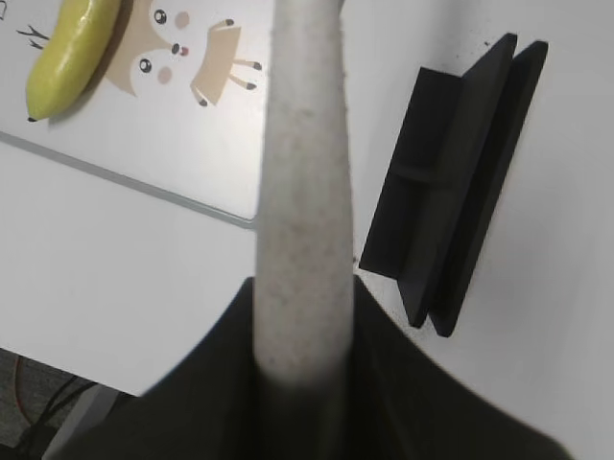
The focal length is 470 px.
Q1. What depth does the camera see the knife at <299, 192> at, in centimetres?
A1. 8.2cm

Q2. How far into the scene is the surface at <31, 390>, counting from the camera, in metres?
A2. 1.257m

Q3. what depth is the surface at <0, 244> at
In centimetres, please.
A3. 39.7cm

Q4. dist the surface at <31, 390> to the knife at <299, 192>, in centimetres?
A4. 146.5cm

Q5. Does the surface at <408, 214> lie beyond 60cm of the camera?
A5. No

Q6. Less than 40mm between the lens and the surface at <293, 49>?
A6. No

